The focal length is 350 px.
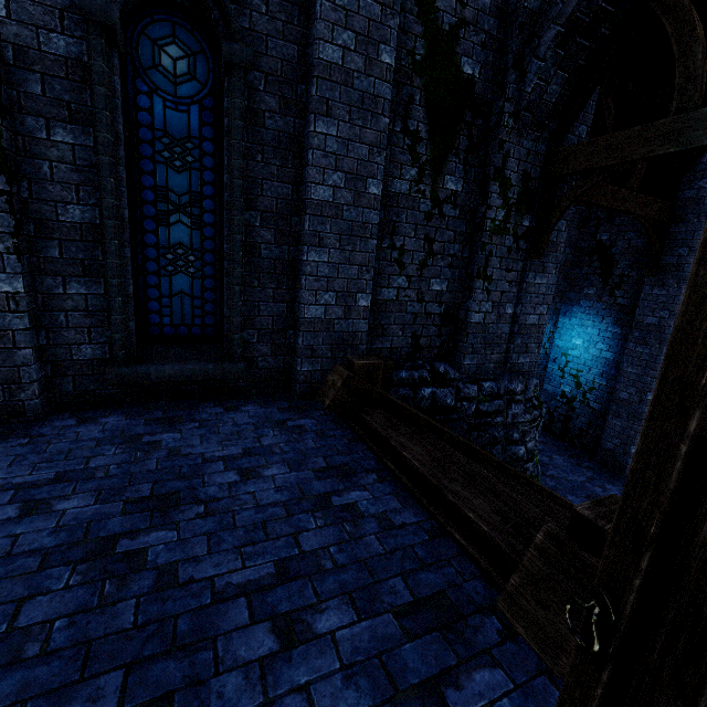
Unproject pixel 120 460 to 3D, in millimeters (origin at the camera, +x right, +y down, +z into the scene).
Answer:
(-2121, 972, 3225)

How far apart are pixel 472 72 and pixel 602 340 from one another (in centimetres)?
843

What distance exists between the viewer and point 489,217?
18.2 feet

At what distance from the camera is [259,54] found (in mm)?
4012

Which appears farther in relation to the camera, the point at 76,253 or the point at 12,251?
the point at 76,253

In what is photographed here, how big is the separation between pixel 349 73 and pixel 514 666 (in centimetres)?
553

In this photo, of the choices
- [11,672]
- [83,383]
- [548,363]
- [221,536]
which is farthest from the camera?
[548,363]

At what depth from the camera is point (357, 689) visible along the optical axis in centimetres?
164

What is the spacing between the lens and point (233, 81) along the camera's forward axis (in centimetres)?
378

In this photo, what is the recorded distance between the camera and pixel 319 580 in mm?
2189

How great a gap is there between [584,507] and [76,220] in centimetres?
504

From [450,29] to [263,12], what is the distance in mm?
2576

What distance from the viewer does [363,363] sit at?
4.27 meters

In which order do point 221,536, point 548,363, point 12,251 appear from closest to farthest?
point 221,536 → point 12,251 → point 548,363

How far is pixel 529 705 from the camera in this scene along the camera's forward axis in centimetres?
165

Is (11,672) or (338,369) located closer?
(11,672)

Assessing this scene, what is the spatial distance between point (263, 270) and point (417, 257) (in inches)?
94.1

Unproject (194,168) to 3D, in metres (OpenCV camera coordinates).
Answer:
(-1.98, -2.31, 4.41)

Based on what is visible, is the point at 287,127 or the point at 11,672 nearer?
the point at 11,672

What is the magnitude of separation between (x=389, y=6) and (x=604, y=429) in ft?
35.7

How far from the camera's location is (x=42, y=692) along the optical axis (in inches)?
60.2

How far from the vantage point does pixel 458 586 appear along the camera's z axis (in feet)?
7.36

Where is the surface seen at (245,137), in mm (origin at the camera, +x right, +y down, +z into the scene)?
(-1270, -2546, 4168)
